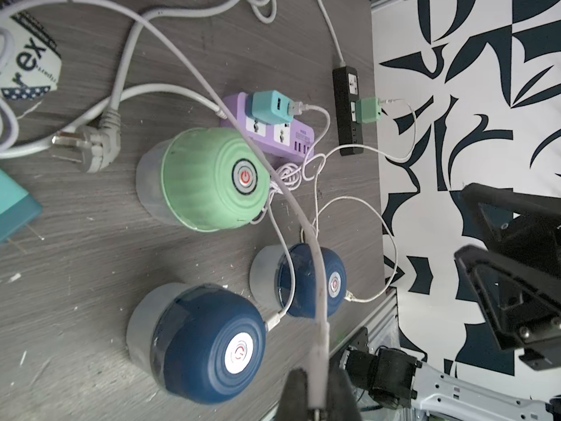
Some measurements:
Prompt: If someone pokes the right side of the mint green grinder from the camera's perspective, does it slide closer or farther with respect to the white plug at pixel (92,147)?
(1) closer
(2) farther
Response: (1)

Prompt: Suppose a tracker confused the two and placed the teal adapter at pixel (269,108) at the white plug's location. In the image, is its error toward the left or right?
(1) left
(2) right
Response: (1)

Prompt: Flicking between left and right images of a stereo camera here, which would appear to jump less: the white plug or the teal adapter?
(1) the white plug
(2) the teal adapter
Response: (2)

